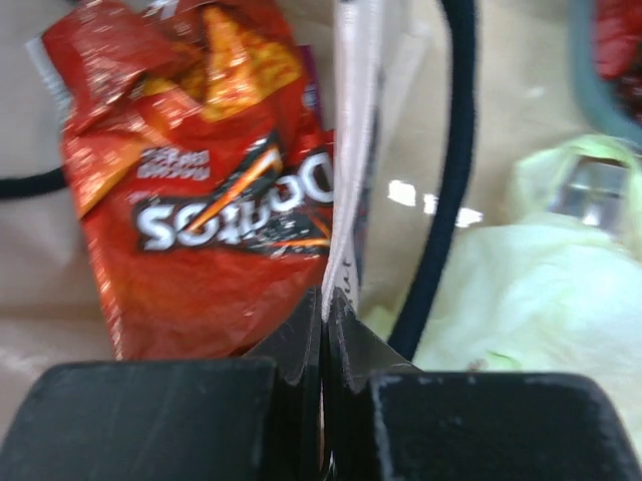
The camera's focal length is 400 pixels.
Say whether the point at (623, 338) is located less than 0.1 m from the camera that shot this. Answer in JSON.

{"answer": false}

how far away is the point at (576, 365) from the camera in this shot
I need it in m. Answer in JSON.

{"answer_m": 0.243}

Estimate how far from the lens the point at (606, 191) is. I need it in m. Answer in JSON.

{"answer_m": 0.321}

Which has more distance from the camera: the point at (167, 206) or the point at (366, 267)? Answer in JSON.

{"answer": "point at (366, 267)"}

